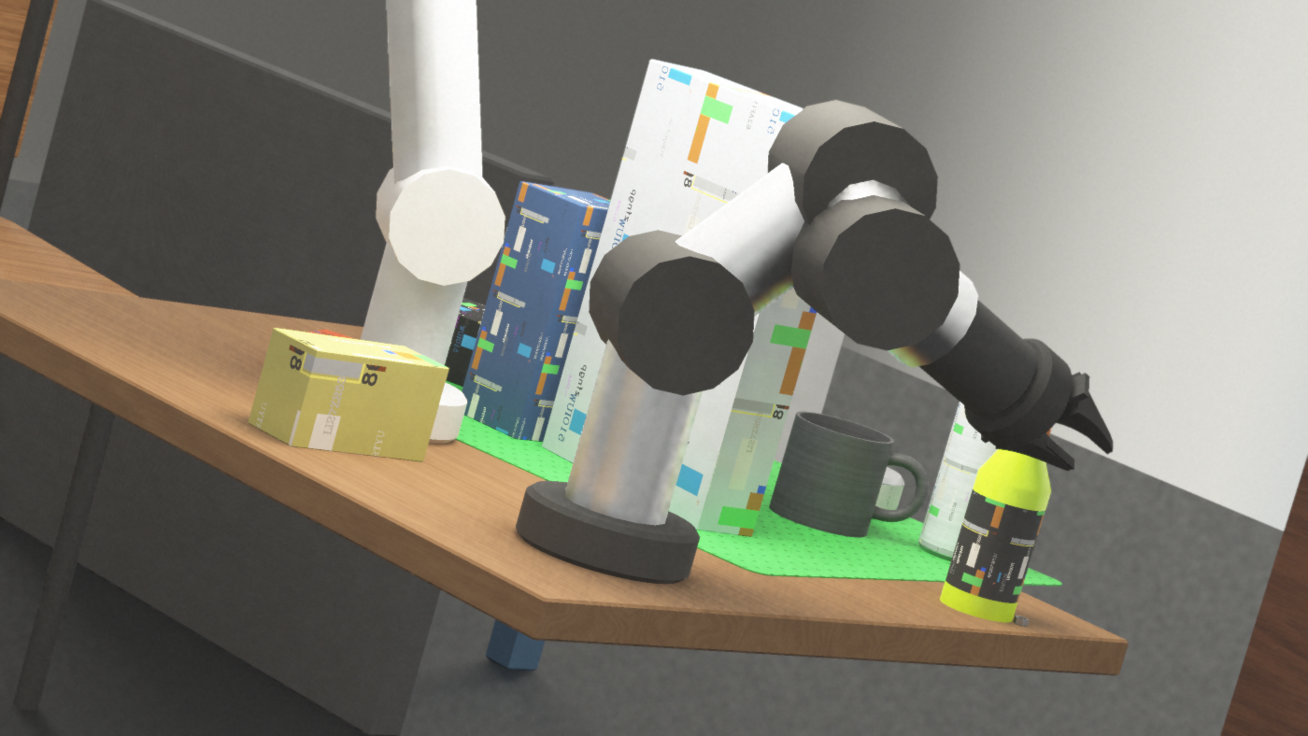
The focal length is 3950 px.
Comparing how far the box located at column 533, row 308 and the spot at column 616, row 331 are from the camera, the farther is the box located at column 533, row 308.
In this image, the depth of the spot at column 655, row 572 is roughly two hundred sixty-eight centimetres.
The direct distance between the bottle located at column 998, row 536 and the spot at column 674, row 444 works out to thirty-one centimetres.
The mug located at column 840, row 476 is at a depth of three hundred five centimetres.
